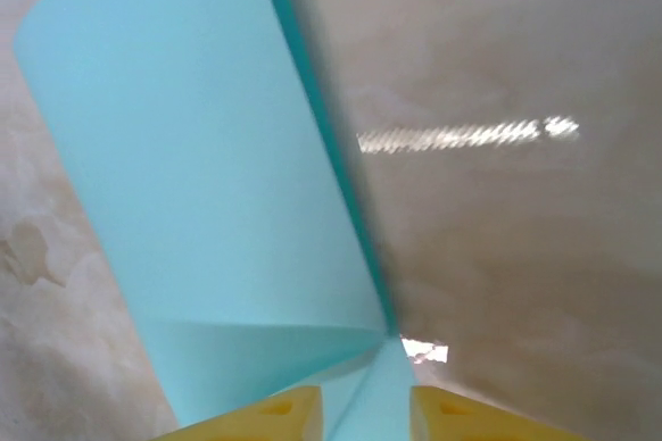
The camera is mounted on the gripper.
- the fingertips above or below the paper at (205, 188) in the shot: below
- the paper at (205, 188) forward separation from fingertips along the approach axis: 4.2 cm
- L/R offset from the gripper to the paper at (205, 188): 4.2 cm left
